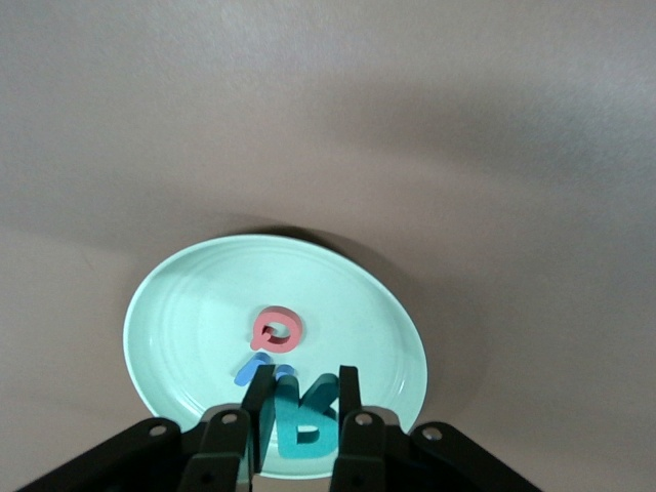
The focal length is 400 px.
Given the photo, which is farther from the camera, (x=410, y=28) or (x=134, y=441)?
(x=410, y=28)

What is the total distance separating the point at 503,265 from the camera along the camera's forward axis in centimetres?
24.0

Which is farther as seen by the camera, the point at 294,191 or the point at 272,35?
the point at 294,191

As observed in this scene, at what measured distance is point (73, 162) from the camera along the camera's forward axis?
0.784ft

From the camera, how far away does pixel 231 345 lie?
0.281 m

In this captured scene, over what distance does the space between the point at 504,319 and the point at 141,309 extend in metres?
0.234

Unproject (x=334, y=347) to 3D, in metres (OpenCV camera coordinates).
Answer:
(0.002, 0.067, 0.273)

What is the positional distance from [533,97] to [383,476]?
0.194 metres

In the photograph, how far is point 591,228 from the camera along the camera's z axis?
0.226m

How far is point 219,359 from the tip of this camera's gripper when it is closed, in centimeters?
14.2

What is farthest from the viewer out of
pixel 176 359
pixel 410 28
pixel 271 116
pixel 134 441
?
pixel 176 359

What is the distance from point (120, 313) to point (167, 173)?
11.5 cm

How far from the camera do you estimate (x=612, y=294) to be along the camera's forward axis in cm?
24.1

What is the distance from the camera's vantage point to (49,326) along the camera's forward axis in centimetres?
29.4

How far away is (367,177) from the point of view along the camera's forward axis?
0.226 meters

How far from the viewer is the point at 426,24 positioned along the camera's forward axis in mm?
193

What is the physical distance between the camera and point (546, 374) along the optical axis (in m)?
0.270

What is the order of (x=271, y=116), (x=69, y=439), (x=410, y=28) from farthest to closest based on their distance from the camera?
(x=69, y=439)
(x=271, y=116)
(x=410, y=28)

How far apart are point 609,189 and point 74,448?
0.455m

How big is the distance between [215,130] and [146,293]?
10.9 centimetres

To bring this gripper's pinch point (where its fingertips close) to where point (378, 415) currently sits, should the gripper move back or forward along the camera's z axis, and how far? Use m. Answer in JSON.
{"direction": "back", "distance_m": 0.043}

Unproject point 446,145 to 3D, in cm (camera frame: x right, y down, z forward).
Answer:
(6.2, -5.7, 21.5)

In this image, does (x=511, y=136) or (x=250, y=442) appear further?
(x=511, y=136)

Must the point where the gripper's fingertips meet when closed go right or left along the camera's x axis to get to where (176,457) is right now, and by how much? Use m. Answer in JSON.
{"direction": "left", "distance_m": 0.031}

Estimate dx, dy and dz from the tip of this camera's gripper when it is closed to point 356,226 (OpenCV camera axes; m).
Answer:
(0.025, -0.077, 0.074)

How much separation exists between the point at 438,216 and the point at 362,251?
0.050 metres

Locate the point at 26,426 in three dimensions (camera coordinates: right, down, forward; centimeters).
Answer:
(-26.5, 15.4, 34.3)
